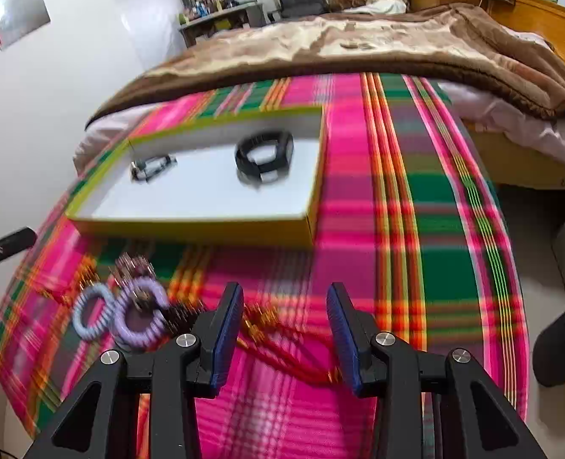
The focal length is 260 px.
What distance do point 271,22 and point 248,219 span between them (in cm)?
245.3

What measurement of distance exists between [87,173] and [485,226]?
0.543 metres

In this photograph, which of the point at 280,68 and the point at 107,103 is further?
the point at 107,103

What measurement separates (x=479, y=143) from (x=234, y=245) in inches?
22.89

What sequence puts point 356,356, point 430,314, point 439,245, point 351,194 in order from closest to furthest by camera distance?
1. point 356,356
2. point 430,314
3. point 439,245
4. point 351,194

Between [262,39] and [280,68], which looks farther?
[262,39]

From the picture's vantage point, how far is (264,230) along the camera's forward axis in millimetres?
163

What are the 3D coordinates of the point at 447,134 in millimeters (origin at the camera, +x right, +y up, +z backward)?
(172, 98, -220)

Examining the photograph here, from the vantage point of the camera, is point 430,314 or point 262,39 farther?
point 262,39

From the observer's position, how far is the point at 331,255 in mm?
169

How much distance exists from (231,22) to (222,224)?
2.685 m

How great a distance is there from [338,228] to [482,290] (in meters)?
0.110

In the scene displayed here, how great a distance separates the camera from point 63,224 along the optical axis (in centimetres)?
28.0

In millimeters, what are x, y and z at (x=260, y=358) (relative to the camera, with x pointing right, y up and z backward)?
(-12, -73, -135)

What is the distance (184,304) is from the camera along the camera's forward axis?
0.490 feet

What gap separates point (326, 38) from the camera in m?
0.847

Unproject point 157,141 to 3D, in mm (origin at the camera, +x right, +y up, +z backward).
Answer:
(-166, 117, -306)

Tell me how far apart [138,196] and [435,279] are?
0.291 metres

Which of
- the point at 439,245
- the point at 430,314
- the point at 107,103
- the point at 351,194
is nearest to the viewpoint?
the point at 430,314

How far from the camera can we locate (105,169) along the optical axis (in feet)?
0.929

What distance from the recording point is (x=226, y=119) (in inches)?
10.67

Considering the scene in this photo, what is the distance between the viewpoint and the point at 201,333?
0.082 meters

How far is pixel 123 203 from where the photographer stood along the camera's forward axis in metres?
0.263
